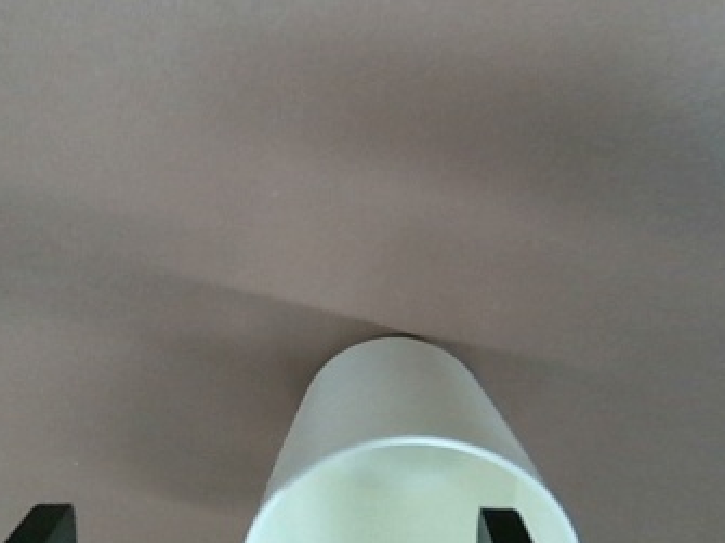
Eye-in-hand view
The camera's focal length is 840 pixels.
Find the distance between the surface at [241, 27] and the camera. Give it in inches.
Approximately 9.1 inches.
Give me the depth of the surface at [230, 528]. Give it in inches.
11.0 inches.
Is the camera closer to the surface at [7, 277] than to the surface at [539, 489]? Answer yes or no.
No
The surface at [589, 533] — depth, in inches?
Roughly 11.1 inches from the viewpoint.
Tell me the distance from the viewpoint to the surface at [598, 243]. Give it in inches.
The surface at [598, 243] sits about 9.9 inches away.
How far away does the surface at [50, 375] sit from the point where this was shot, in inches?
Maybe 10.3 inches.
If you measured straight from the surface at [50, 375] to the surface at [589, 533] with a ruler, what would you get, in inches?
About 7.2 inches, straight-line.
